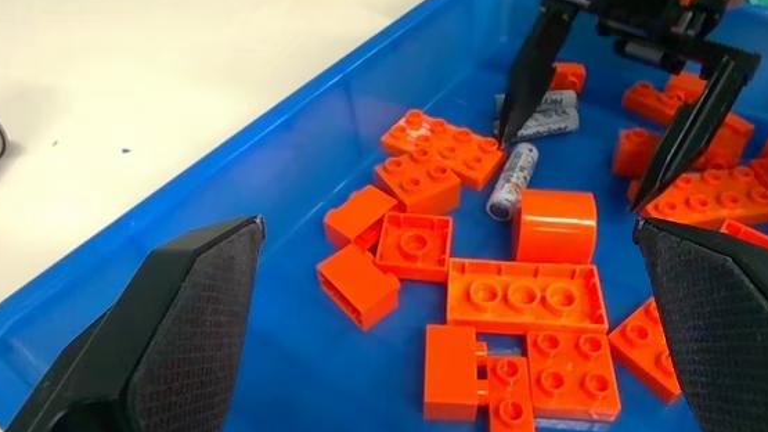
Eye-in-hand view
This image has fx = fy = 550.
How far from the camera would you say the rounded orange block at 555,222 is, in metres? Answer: about 0.218m
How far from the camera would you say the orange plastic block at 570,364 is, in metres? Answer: about 0.194m
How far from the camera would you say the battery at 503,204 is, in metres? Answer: about 0.251m
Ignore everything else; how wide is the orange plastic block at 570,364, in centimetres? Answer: about 2.9cm
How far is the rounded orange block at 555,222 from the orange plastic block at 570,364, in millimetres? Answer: about 55mm
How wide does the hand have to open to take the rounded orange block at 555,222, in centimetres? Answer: about 3.1cm
